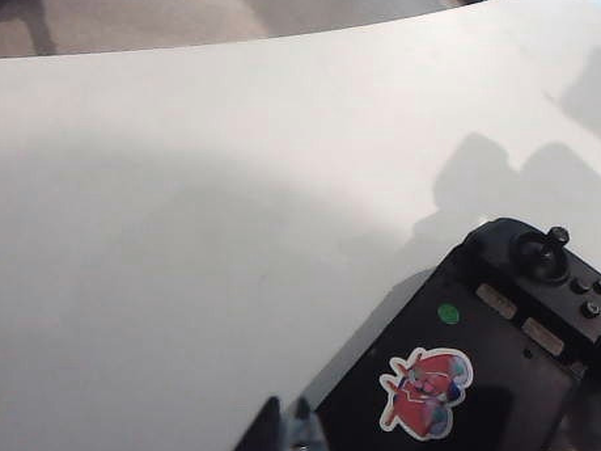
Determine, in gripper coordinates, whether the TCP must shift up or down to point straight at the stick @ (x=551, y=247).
Down
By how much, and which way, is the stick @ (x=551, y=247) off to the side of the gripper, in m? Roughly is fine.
Right by 0.12 meters
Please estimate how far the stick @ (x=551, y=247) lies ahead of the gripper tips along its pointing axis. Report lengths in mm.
Approx. 189 millimeters
